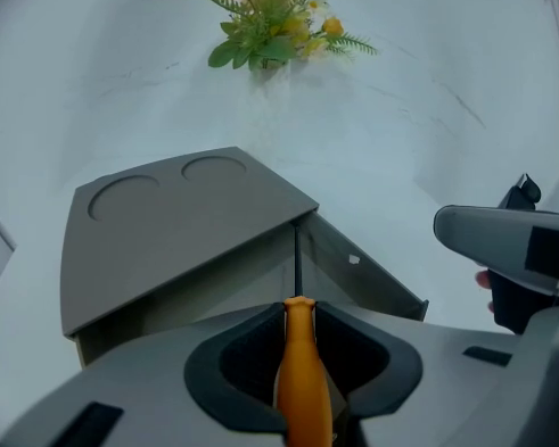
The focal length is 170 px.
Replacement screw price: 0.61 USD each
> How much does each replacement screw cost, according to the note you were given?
Each replacement screw costs 0.61 USD.
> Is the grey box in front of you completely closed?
No, it's partly open
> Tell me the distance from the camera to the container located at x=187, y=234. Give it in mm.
around 125 mm
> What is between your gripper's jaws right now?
A screwdriver with an orange handle
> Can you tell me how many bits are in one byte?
Eight bits
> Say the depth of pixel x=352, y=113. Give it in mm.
around 299 mm
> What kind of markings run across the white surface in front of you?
Thin grey marble-like veins
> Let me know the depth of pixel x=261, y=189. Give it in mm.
around 182 mm
